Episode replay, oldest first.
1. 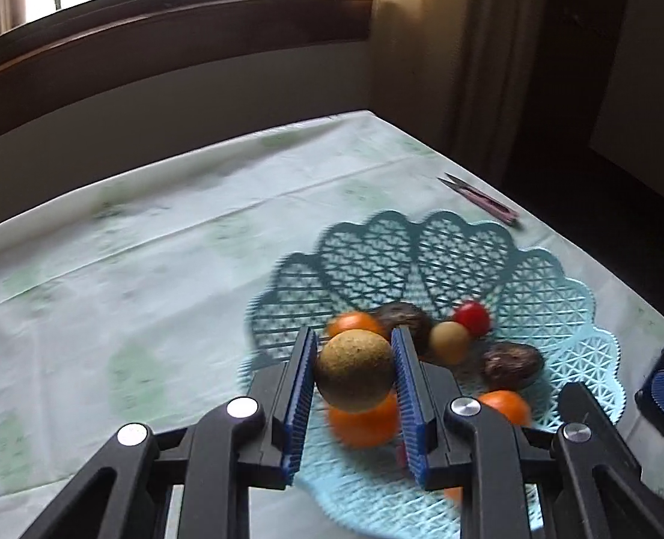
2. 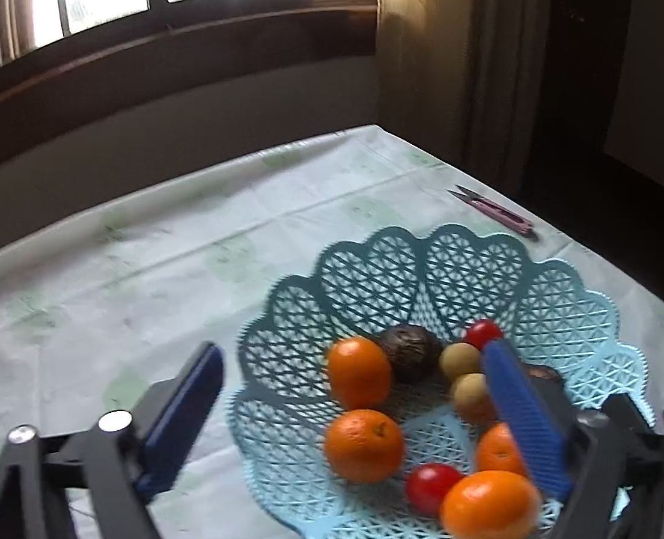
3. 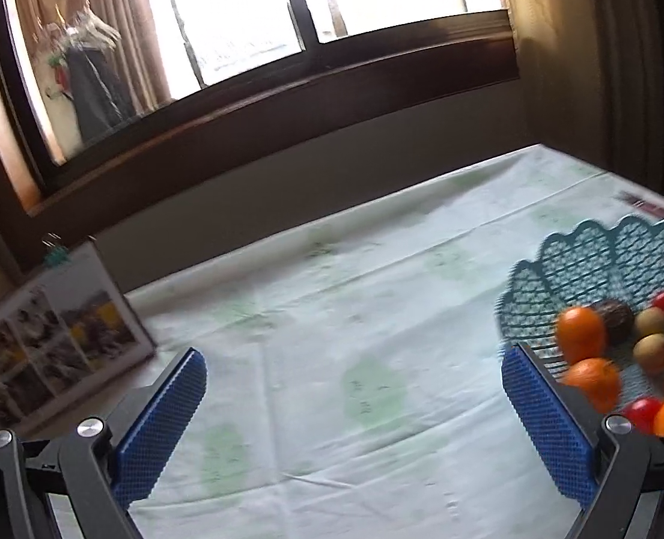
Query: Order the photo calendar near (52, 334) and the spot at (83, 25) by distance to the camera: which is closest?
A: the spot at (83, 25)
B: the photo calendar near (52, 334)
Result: B
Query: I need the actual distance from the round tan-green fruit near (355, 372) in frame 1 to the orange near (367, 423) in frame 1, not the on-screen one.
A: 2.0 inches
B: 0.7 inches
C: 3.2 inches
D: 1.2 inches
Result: C
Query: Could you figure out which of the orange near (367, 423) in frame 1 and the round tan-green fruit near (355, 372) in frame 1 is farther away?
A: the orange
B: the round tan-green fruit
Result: A
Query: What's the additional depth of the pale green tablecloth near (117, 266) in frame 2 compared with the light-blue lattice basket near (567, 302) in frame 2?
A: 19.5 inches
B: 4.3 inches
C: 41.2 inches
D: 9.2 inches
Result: B
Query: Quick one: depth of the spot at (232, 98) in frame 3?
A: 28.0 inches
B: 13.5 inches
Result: A
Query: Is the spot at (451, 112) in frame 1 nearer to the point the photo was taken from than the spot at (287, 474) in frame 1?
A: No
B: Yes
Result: A
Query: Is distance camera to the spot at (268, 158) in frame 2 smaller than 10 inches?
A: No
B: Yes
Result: A
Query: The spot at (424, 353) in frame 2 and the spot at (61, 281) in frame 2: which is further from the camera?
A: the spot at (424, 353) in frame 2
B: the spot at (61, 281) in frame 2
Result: B
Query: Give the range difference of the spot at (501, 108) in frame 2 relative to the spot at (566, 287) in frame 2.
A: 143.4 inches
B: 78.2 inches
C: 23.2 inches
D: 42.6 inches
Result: C
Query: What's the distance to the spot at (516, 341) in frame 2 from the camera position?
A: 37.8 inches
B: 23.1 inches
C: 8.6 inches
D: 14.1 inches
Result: C
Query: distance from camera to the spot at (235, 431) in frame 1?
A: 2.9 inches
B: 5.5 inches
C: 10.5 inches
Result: A
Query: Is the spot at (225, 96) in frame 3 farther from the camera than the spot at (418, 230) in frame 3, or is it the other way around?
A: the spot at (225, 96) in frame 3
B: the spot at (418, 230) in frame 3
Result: A
